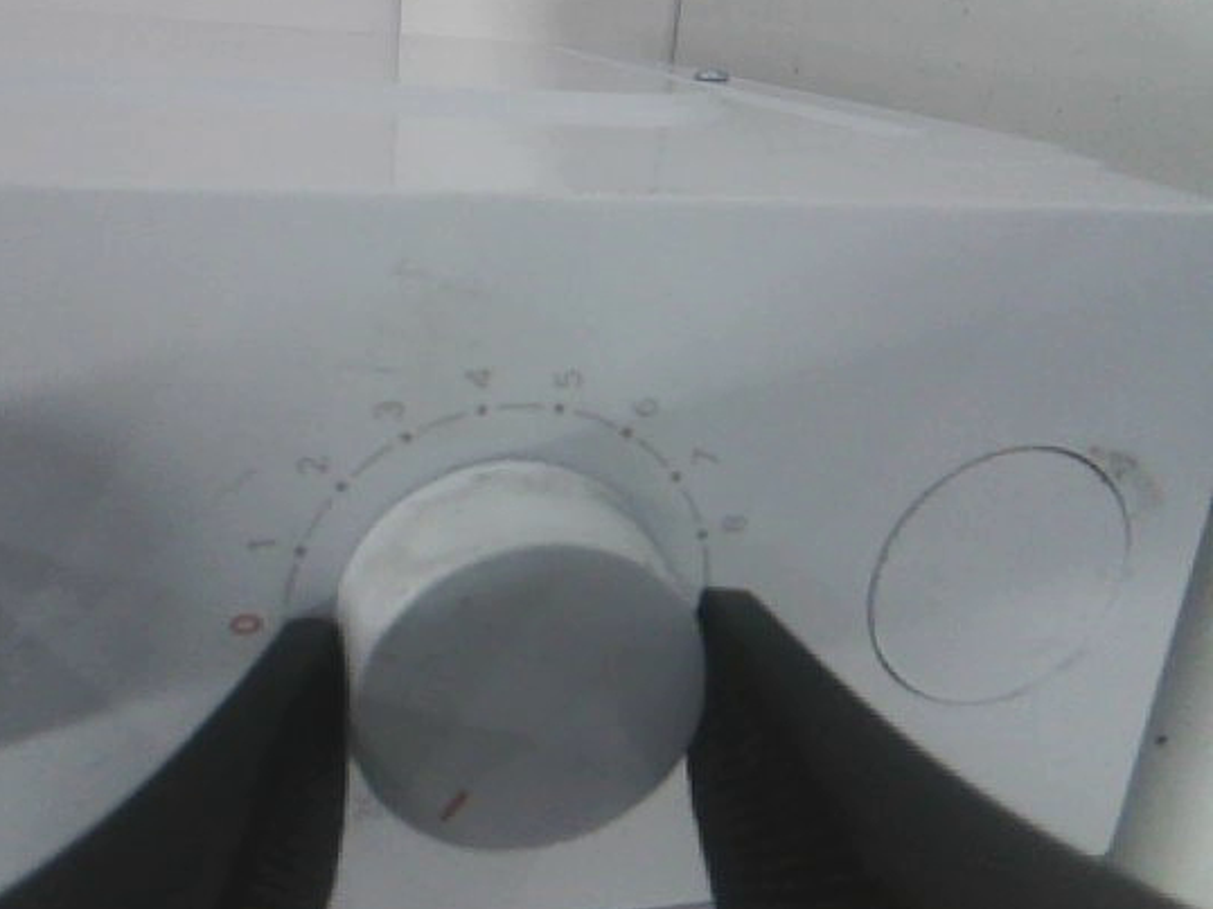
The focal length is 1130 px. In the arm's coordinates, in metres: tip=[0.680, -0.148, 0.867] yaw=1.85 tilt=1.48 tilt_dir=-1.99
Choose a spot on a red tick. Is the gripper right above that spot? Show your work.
Red tick: pixel (461, 804)
Spot straight below the gripper: (494, 688)
Error right in the image ≈ 0.004 m
Error up in the image ≈ -0.011 m
Image right, in the arm's axes = (cos(yaw), sin(yaw)) = (cos(1.85), sin(1.85)) = (-0.276, 0.961)
Image up, in the arm's axes = (-sin(yaw), cos(yaw)) = (-0.961, -0.276)
Move = error right * image right + error up * image up = 0.004 * (-0.276, 0.961) + (-0.011) * (-0.961, -0.276) = (0.009, 0.007) m
Goal = tip + move = (0.680, -0.148) + (0.009, 0.007) = (0.689, -0.141) m
Distance to move = sqrt(0.009^2 + 0.007^2) = 0.011 m
Lined up (within 0.02 m)? 0.011 < 0.02, so yes
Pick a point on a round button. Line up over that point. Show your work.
Round button: pixel (999, 571)
Spot straight below the gripper: (494, 688)
Error right in the image ≈ -0.005 m (as if seen from straight overhead; perspective puts the point's pixel right of the landing spot)
Error up in the image ≈ 0.015 m
Image right, in the arm's axes = (cos(yaw), sin(yaw)) = (cos(1.85), sin(1.85)) = (-0.276, 0.961)
Image up, in the arm's axes = (-sin(yaw), cos(yaw)) = (-0.961, -0.276)
Move = error right * image right + error up * image up = -0.005 * (-0.276, 0.961) + 0.015 * (-0.961, -0.276) = (-0.013, -0.009) m
Goal = tip + move = (0.680, -0.148) + (-0.013, -0.009) = (0.667, -0.157) m
Distance to move = sqrt((-0.013)^2 + (-0.009)^2) = 0.016 m
Already lined up (within 0.02 m)? 0.016 < 0.02, so yes
